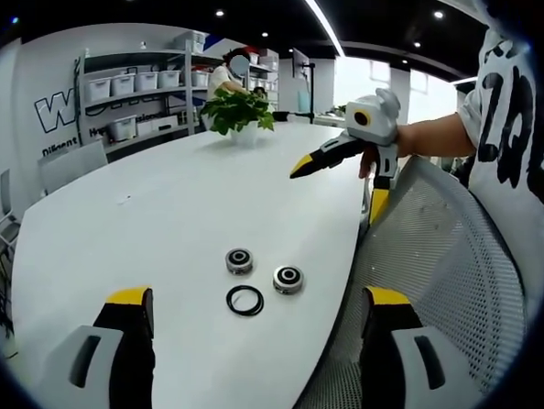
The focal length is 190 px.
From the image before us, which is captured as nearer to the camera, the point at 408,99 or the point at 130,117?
the point at 130,117

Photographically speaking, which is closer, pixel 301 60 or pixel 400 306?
pixel 400 306

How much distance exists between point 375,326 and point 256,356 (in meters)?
0.17

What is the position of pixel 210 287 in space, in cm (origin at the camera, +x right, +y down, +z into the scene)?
(-8.8, 11.9, 25.0)

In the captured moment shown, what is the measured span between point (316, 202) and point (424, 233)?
28.4 centimetres

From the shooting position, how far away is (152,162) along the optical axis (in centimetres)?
75.2

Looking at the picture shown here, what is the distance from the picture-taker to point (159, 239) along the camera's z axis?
1.076 feet

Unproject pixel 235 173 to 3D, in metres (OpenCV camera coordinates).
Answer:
(-0.117, -0.099, 0.616)

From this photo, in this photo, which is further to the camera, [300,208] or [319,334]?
[300,208]

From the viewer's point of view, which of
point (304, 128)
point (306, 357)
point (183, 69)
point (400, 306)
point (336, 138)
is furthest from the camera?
point (183, 69)

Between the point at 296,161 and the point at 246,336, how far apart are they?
63.9 cm

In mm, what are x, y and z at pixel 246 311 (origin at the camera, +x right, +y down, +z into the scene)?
(-31, 136, 219)

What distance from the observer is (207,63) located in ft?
8.10

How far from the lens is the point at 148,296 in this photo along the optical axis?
8.5 centimetres

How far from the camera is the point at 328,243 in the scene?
0.34 metres

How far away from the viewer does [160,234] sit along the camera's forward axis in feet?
1.12

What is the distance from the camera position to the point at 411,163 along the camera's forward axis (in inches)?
11.81

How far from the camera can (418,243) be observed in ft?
0.68

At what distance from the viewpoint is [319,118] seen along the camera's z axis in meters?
2.87

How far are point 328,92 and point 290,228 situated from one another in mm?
5391

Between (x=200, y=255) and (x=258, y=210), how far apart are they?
17.1 centimetres

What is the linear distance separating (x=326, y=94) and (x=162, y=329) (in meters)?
5.64

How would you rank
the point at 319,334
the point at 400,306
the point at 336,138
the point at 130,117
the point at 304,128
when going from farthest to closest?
the point at 130,117 > the point at 304,128 > the point at 336,138 > the point at 319,334 > the point at 400,306
